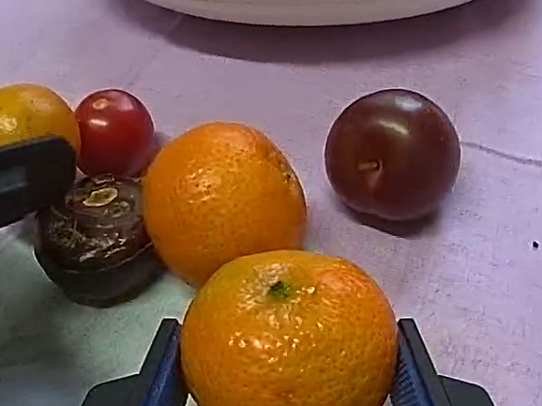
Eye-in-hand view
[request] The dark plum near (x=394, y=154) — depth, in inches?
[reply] 6.1 in
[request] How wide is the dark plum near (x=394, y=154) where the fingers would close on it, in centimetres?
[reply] 3.8 cm
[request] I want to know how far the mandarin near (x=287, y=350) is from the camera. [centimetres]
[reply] 9.7 cm
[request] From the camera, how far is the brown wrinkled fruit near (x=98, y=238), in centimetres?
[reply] 15.0 cm
